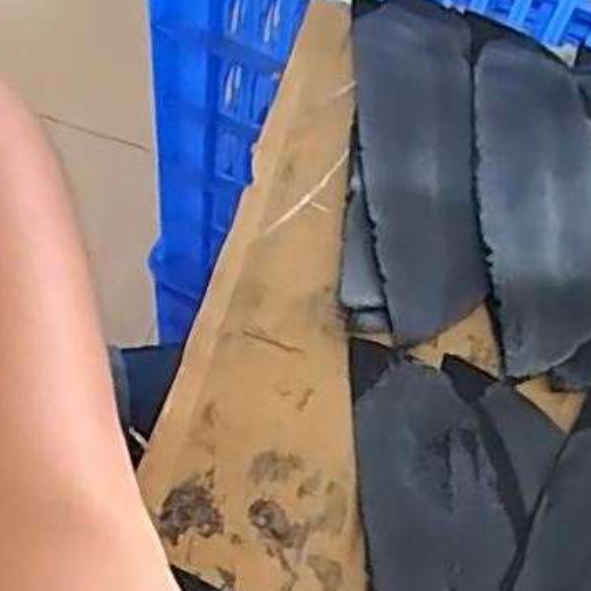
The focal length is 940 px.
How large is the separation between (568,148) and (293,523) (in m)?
0.174

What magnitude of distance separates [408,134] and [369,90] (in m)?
0.027

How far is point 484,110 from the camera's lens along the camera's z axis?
1.193ft

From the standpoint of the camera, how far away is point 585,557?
0.273 meters

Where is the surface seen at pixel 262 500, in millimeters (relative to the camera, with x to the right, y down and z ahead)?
(-10, 62, 277)

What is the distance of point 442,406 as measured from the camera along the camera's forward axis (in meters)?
0.299

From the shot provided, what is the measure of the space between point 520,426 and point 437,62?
0.502 ft

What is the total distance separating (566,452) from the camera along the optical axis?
0.290 m

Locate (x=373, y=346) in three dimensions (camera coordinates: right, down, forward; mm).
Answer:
(25, 17, 309)

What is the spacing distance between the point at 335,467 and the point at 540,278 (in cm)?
9.6

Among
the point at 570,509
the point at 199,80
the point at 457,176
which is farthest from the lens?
the point at 199,80

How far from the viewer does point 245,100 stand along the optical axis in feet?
1.918

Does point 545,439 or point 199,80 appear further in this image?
point 199,80

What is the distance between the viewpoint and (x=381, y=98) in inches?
14.36

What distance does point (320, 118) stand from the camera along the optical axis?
0.358 meters

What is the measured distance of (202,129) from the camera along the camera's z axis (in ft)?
2.018

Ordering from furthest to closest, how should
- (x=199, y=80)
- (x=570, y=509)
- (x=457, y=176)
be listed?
(x=199, y=80)
(x=457, y=176)
(x=570, y=509)

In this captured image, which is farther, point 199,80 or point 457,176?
point 199,80

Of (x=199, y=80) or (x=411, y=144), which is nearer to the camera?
(x=411, y=144)

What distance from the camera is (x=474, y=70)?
0.374m

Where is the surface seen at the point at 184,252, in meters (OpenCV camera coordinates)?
(-0.089, -0.034, 0.754)

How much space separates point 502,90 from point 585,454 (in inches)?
5.88

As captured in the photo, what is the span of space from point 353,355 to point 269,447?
1.72 inches
